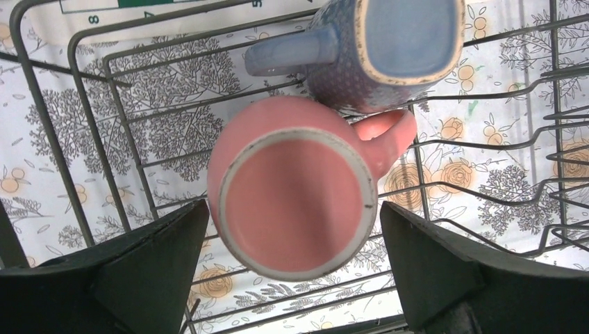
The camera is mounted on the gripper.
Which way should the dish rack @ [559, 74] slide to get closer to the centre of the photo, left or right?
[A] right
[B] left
B
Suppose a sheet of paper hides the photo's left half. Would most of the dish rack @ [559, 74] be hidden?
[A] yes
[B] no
B
